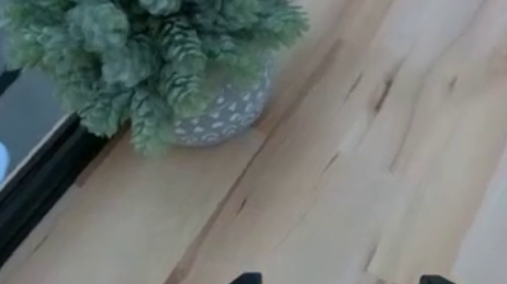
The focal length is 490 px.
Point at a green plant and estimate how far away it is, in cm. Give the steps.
Position in the image: (141, 17)
Edge pixels: (8, 45), (285, 45)
Size in the image = 285 - 8 = 277 px
Real size ≈ 13.2 cm
Distance from the camera = focal length · real size / size in the image = 490 · 13.2 / 277 = 23.4 cm
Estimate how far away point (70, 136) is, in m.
0.310
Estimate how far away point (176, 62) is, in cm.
22.1
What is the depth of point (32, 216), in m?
0.298
